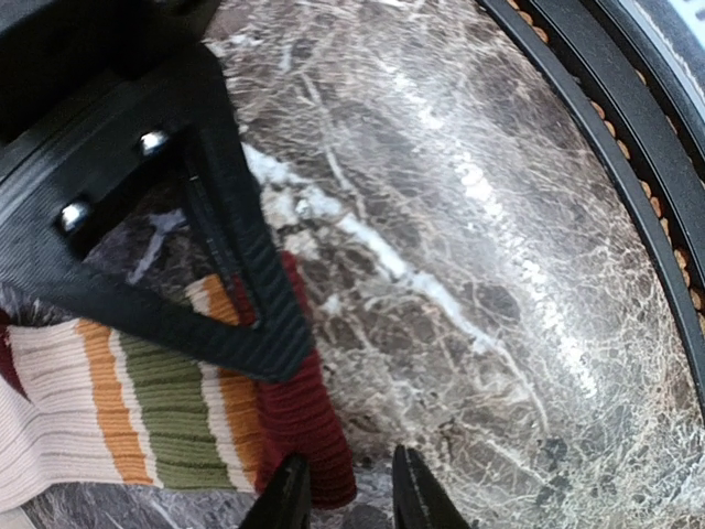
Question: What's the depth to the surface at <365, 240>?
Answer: The distance between the camera and the surface at <365, 240> comes out to 111 millimetres.

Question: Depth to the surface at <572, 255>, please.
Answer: The surface at <572, 255> is at a depth of 102 millimetres.

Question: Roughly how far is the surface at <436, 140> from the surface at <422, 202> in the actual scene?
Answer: Measured point to point, the surface at <436, 140> and the surface at <422, 202> are 20 millimetres apart.

